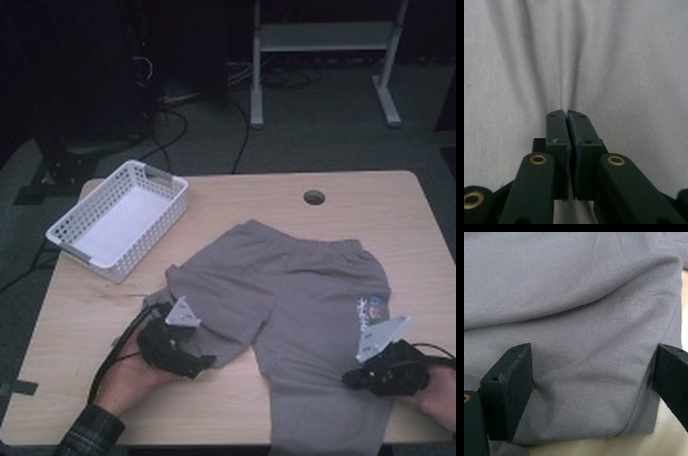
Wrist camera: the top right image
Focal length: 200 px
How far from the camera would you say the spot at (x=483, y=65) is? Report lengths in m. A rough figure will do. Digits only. 0.17
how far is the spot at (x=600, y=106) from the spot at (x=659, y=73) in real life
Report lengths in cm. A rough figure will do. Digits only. 6
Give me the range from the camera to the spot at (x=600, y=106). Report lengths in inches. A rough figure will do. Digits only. 7
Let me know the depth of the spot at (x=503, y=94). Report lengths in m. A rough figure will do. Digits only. 0.16
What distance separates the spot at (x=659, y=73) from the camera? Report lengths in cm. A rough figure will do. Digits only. 18
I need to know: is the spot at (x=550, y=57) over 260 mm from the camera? no
